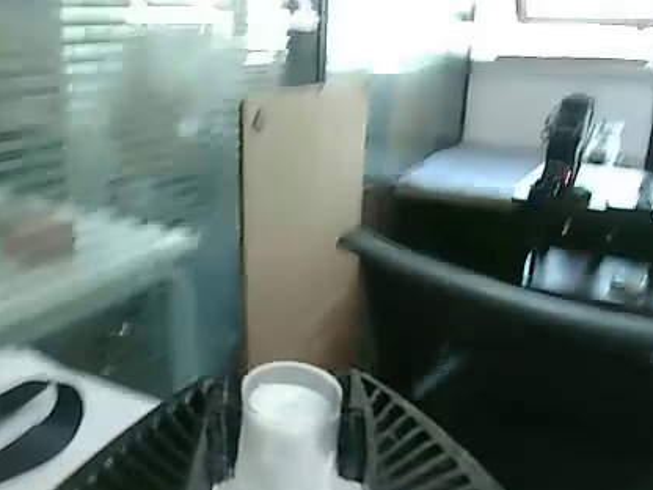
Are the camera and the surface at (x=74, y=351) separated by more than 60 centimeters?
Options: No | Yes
Yes
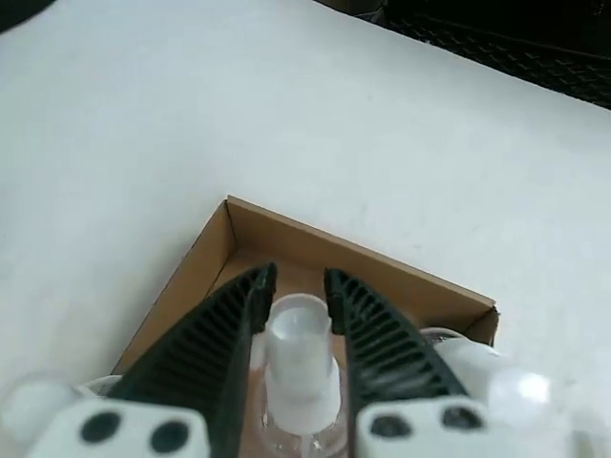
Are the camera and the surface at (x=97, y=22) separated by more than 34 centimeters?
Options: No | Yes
Yes
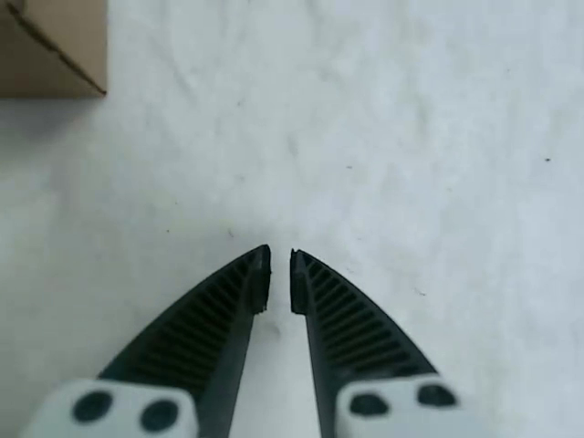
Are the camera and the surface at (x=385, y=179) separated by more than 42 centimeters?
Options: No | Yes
No
